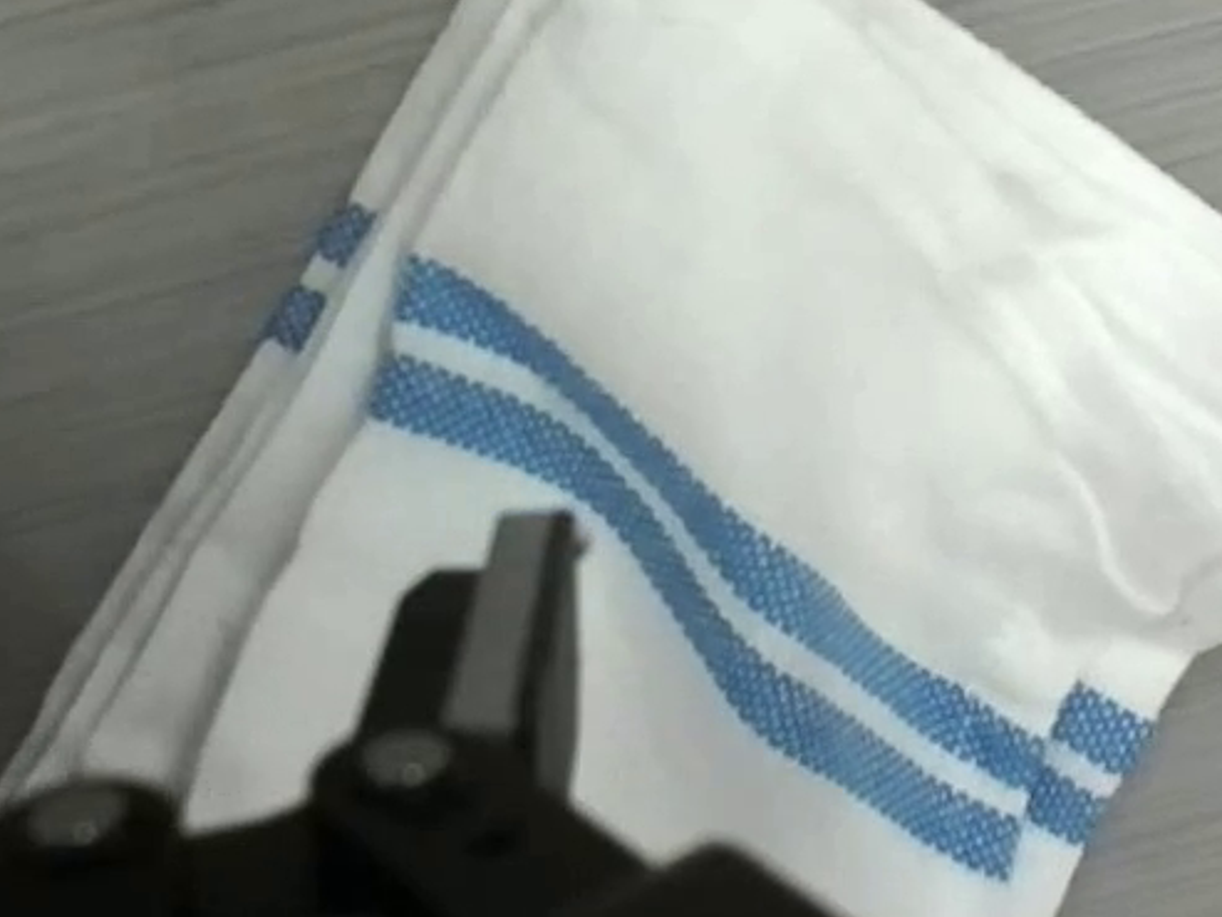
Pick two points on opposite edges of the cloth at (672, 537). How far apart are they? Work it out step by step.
True size ~ 14.6 cm
Endpoints: (299, 283), (1091, 824)
Apparent size = sqrt((1091 - 299)**2 + (824 - 283)**2) = 959 px
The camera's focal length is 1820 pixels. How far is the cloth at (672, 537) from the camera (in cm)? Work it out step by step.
Distance = focal length * true size / apparent size = 1820 * 14.6 / 959 = 27.7 cm
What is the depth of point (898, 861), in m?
0.279
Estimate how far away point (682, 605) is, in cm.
26.7
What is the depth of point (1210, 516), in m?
0.261
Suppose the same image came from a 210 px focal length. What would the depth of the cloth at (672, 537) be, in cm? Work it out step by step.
Distance = focal length * true size / apparent size = 210 * 14.6 / 959 = 3.2 cm
